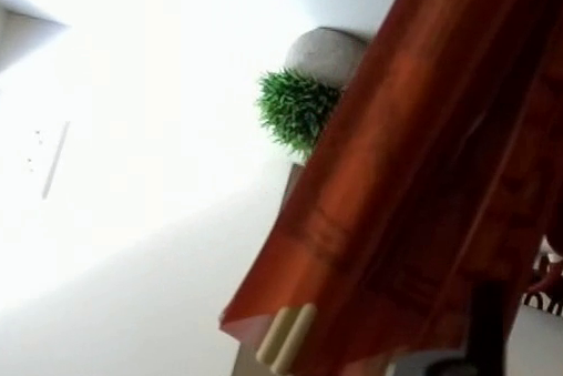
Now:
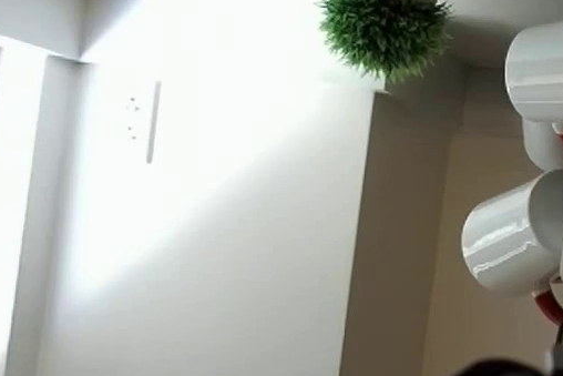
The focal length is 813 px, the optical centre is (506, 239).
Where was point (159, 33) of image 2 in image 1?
[78, 71]
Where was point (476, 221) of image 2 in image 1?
hidden
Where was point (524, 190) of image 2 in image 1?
hidden
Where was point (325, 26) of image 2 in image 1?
[261, 103]
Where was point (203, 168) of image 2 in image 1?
[102, 211]
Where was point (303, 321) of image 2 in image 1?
out of view
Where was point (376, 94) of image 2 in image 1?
[294, 165]
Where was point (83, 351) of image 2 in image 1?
out of view
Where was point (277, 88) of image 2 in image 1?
[194, 144]
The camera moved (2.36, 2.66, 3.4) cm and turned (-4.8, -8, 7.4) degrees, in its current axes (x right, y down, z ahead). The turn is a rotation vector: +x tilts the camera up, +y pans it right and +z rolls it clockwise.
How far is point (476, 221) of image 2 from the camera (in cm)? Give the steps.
Match in image 1: hidden, so can't triangulate
Depth ≈ 68.2 cm
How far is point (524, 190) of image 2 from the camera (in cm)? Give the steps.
Match in image 1: hidden, so can't triangulate
Depth ≈ 62.8 cm
